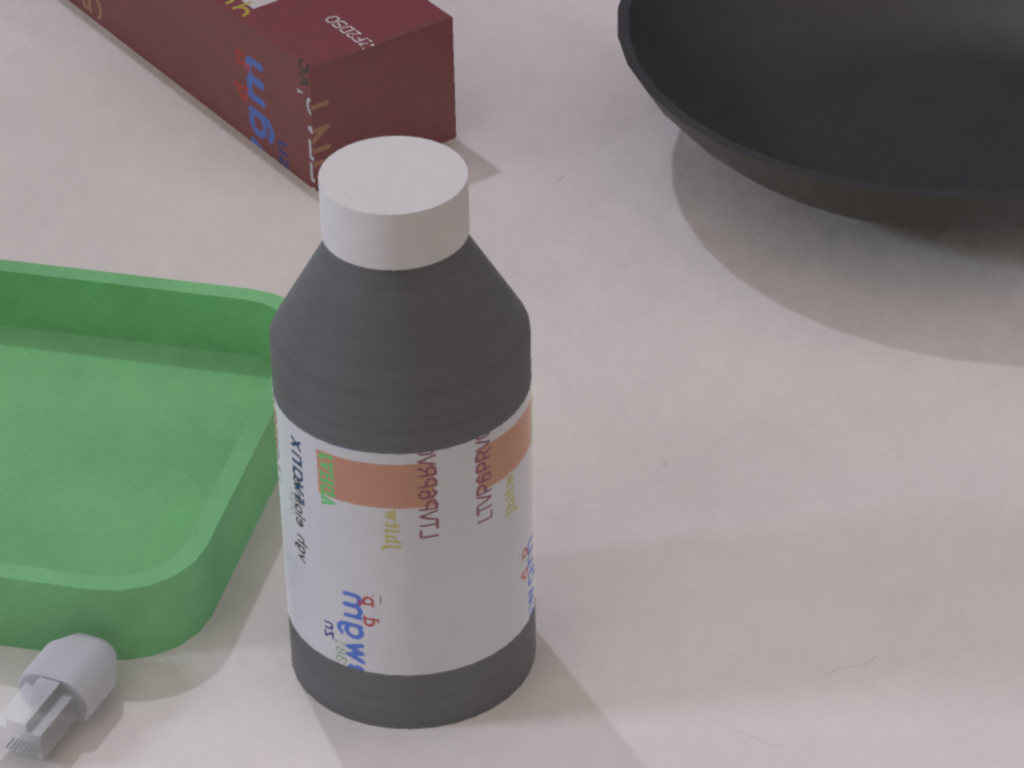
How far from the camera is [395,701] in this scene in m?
0.739

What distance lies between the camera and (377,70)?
0.914 meters

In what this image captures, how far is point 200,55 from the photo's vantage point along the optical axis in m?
0.950

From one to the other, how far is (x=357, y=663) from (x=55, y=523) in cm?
10.0

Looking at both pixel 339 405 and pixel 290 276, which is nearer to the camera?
pixel 339 405

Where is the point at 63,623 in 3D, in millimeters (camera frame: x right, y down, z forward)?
(-98, 52, 761)

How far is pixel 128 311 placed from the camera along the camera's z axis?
85.6cm

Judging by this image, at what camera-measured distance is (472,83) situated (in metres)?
0.968

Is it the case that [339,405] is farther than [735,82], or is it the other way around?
[735,82]

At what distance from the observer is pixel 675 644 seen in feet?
2.511

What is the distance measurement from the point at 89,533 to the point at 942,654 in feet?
0.642

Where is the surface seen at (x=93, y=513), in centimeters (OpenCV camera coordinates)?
(-9.7, 3.0, 80.3)

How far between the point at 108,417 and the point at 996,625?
0.219 meters

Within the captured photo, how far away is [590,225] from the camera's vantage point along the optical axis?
906mm

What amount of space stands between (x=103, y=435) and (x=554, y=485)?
109mm

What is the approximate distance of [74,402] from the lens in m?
0.840

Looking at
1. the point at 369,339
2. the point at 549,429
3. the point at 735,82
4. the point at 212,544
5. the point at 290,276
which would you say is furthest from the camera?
the point at 735,82
